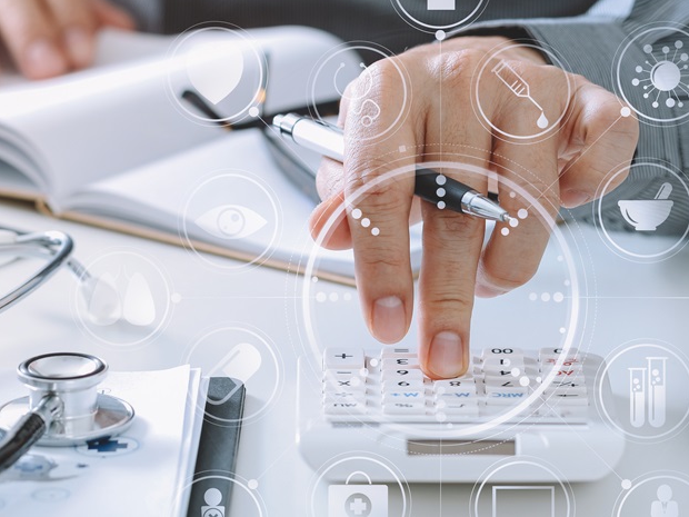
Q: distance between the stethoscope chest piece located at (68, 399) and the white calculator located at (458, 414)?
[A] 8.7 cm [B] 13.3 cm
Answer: B
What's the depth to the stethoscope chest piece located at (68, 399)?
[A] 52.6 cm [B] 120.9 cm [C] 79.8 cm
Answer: A
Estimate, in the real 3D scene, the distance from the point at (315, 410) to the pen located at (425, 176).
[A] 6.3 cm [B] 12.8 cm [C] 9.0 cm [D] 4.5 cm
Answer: C
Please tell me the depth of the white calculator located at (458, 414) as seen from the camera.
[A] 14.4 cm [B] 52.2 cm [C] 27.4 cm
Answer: B
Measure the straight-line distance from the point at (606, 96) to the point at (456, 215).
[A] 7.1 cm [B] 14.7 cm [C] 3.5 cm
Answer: A
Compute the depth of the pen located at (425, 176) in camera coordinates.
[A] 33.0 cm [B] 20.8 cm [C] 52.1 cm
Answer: C
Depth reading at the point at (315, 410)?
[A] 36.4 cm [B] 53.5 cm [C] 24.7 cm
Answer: B
